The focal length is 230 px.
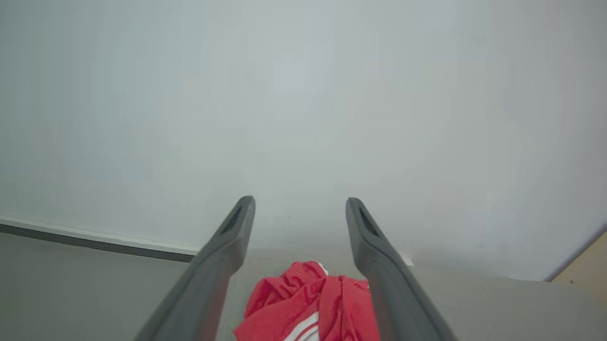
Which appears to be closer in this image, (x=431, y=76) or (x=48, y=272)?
(x=431, y=76)

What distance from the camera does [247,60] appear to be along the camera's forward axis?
410mm

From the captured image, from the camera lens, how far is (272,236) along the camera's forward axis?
24.97 inches

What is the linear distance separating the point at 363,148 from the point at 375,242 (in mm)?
437

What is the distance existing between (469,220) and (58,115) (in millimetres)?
1012

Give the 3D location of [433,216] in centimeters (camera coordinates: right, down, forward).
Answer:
(33.5, 6.8, 58.2)

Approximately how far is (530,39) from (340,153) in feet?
1.243

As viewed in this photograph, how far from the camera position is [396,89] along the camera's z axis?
41.9 cm

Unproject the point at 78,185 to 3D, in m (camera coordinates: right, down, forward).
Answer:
(-0.582, -0.010, 0.581)

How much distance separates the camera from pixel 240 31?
389 mm

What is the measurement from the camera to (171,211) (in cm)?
60.0

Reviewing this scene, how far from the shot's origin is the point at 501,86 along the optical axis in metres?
0.405

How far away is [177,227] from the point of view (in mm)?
625

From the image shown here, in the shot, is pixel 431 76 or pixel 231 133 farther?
pixel 231 133

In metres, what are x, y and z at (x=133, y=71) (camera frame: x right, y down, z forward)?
(-0.323, -0.226, 0.431)

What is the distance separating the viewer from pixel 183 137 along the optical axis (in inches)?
19.39

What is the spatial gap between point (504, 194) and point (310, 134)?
50.0cm

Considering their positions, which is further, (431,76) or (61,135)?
(61,135)

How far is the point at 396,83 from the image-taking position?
41.2cm

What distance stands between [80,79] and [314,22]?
0.476 m

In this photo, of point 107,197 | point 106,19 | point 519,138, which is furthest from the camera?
point 107,197

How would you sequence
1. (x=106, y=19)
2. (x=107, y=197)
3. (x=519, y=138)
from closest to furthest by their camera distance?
(x=106, y=19)
(x=519, y=138)
(x=107, y=197)

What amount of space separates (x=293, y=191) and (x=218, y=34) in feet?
1.115
